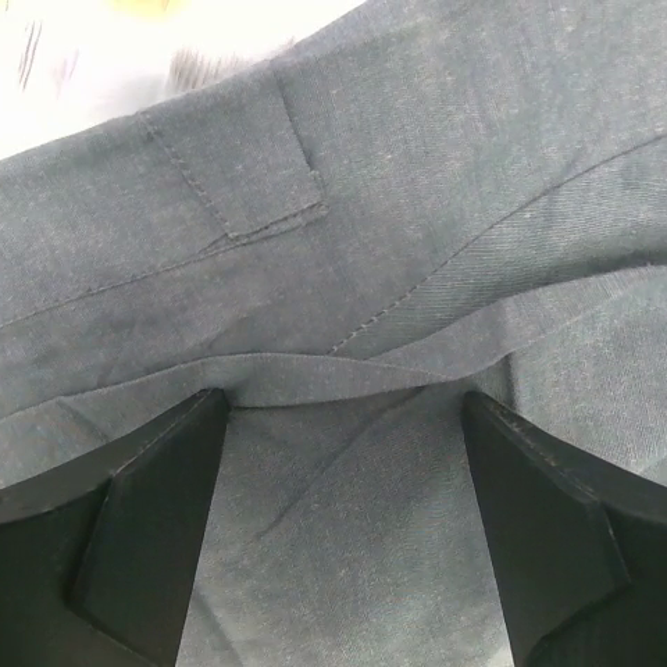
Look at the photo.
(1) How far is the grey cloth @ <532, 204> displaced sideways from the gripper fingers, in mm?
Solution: right: 48 mm
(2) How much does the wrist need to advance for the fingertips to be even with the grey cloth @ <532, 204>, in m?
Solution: about 0.032 m
